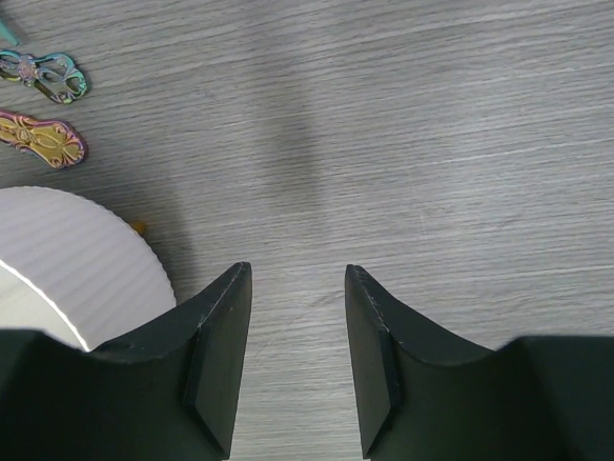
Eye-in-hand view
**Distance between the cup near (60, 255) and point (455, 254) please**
That's roughly 19.2 centimetres.

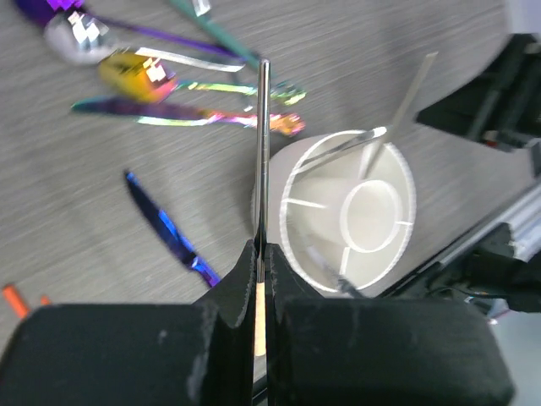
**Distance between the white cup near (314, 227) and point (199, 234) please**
That's roughly 12.0 centimetres.

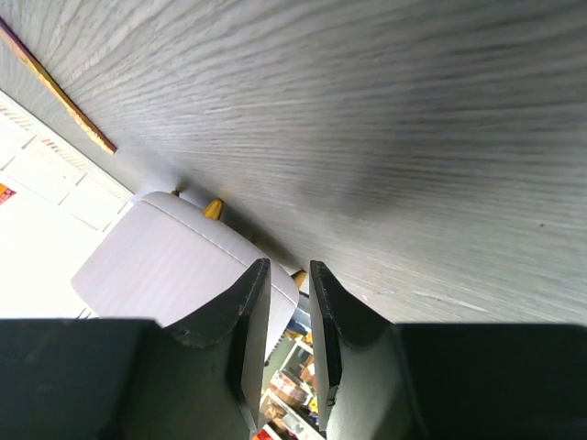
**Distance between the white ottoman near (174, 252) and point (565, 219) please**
That's roughly 19.5 centimetres.

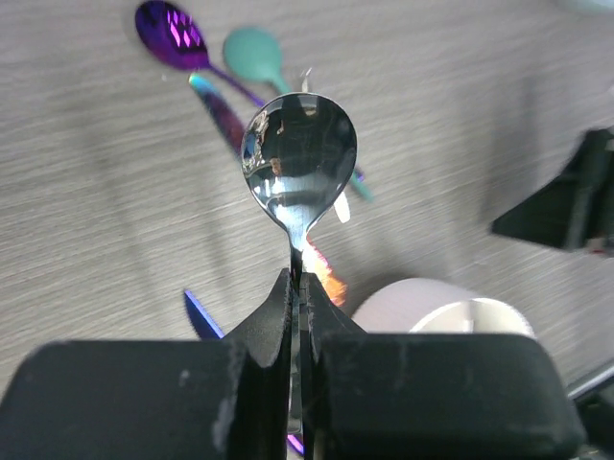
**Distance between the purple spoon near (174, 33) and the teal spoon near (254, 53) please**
That's roughly 6.1 centimetres.

